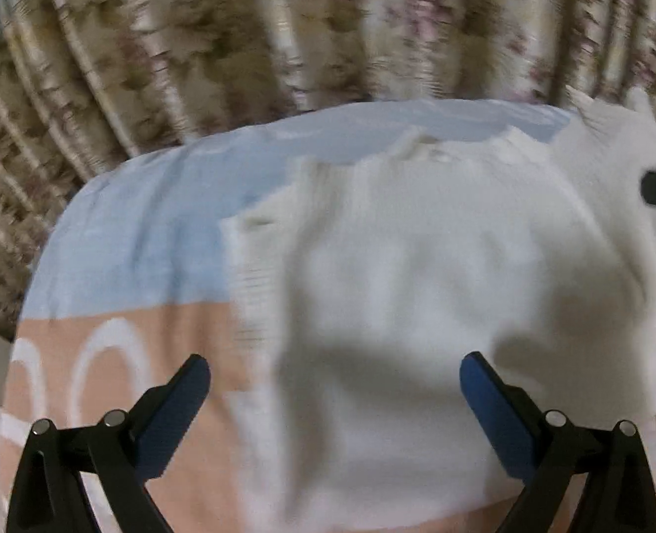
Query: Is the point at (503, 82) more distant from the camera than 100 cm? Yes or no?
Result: no
